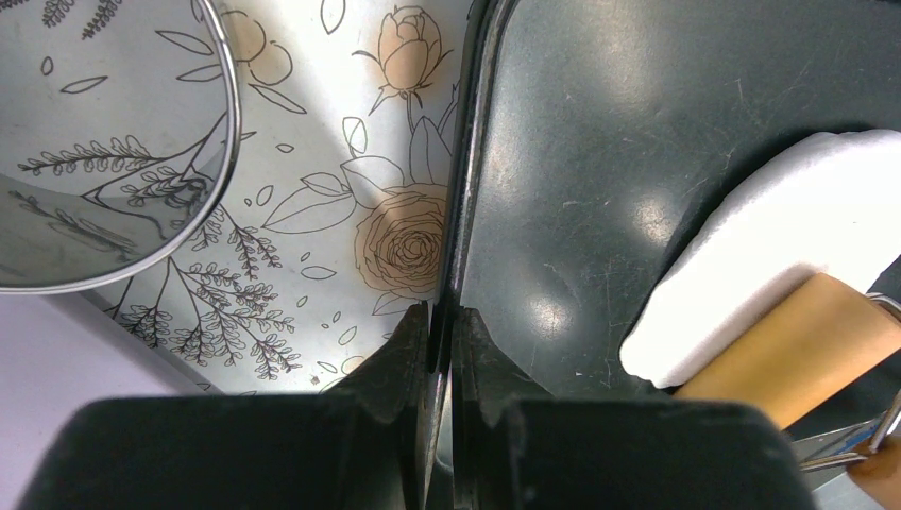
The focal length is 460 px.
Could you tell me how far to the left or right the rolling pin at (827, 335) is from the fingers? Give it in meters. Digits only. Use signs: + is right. +0.159
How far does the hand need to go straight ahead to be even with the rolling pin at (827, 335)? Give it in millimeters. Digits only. 16
